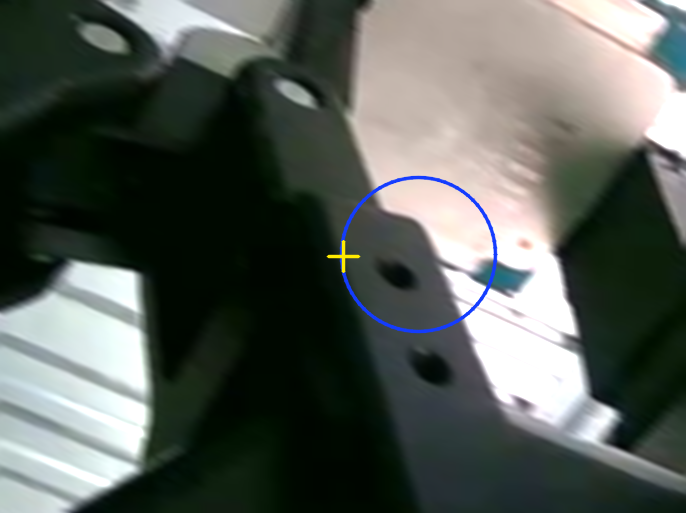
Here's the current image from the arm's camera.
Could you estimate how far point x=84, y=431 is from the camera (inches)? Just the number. 19.2
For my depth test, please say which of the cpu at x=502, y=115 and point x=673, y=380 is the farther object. cpu at x=502, y=115
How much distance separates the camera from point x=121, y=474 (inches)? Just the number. 19.7
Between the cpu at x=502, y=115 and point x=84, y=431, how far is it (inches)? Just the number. 15.1
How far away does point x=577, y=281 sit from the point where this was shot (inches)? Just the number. 5.8
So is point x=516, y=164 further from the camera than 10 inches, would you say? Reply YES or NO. NO
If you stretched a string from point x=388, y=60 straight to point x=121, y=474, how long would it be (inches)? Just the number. 15.7
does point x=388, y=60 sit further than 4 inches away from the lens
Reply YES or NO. YES
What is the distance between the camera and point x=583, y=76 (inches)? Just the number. 5.4
